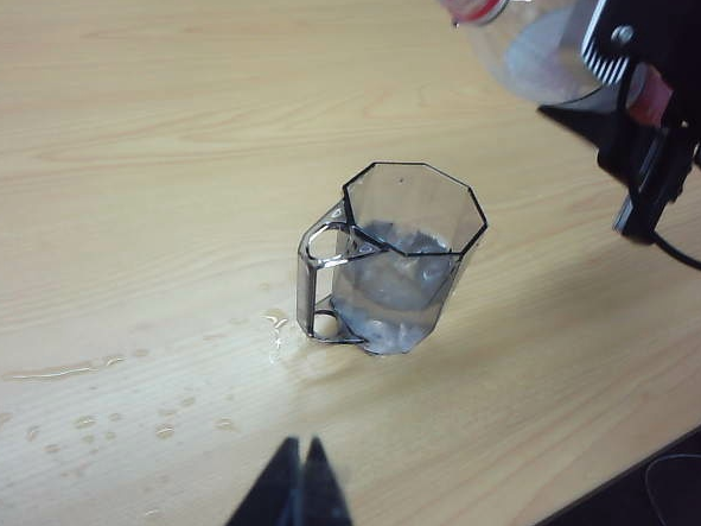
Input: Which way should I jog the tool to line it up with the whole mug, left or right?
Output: right
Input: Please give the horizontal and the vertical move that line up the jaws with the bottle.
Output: 0.082 meters right; 0.052 meters up
